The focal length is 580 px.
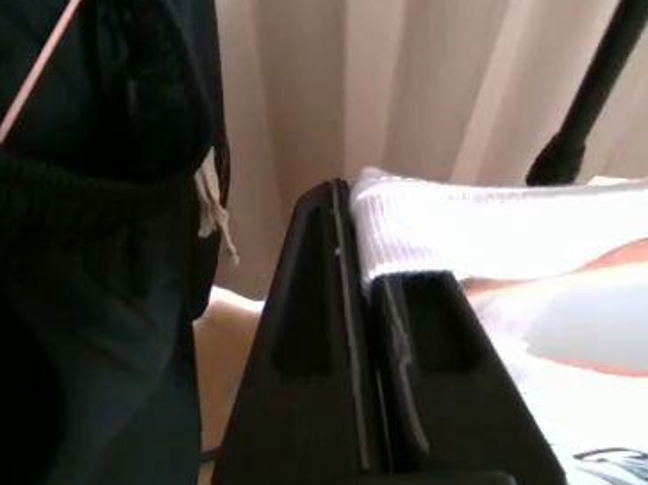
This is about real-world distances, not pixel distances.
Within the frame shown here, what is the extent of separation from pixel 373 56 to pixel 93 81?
21.65 inches

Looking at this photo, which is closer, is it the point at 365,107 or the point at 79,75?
the point at 79,75

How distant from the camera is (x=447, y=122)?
2.970ft

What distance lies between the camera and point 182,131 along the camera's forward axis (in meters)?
0.277

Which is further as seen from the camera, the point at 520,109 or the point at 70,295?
the point at 520,109

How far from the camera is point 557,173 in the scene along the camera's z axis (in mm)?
429

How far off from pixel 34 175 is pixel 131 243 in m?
0.063

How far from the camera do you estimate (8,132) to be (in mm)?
248

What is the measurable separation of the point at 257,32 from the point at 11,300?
0.564 metres

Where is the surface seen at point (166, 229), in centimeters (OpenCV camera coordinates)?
(-7.9, -0.7, 29.0)

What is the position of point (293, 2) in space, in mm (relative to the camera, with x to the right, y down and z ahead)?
(-36, -288, 681)

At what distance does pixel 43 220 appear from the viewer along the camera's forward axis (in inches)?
9.16

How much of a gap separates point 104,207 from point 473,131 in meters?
0.783

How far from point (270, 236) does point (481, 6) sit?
537 millimetres

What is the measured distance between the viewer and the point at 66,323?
245 mm

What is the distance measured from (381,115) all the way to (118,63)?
0.627 meters

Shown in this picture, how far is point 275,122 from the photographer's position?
0.845 m

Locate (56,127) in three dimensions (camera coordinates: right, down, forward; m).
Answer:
(-0.127, -0.055, 0.268)

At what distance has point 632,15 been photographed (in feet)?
1.038

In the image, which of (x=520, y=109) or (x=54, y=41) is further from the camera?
(x=520, y=109)

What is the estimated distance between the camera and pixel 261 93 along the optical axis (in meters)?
0.797
